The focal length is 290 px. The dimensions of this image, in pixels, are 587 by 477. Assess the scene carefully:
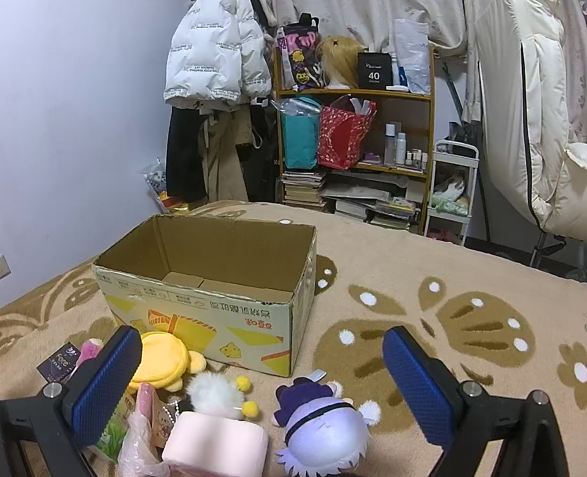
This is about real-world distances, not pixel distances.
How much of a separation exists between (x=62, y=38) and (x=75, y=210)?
828 mm

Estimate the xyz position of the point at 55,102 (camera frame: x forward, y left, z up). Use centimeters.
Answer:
(79.1, 98.3, 59.9)

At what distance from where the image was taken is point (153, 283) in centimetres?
25.2

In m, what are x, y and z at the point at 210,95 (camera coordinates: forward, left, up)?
(0.943, 0.297, 0.541)

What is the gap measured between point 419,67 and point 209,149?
998 mm

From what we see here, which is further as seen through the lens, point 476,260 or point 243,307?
point 476,260

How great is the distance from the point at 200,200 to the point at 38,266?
869mm

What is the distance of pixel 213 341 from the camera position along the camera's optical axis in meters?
0.279

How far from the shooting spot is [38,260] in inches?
34.73

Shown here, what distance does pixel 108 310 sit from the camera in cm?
35.9

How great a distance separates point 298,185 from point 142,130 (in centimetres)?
83.0

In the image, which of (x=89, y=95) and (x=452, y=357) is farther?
(x=89, y=95)

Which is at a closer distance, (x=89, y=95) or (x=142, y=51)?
(x=89, y=95)

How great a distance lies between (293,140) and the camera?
1.204 metres

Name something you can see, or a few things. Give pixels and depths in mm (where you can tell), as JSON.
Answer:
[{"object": "purple-haired plush doll", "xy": [322, 429], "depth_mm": 188}, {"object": "folded white chair", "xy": [542, 133]}, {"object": "yellow plush", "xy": [164, 362], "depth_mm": 244}, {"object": "white fluffy pompom toy", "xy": [217, 395], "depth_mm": 218}, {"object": "pink wrapped bouquet", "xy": [143, 453], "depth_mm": 156}, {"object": "pink foam block", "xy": [217, 448], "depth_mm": 168}]

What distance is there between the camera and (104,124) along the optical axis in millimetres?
1030

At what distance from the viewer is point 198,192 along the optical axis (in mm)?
1308

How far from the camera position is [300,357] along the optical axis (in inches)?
12.24
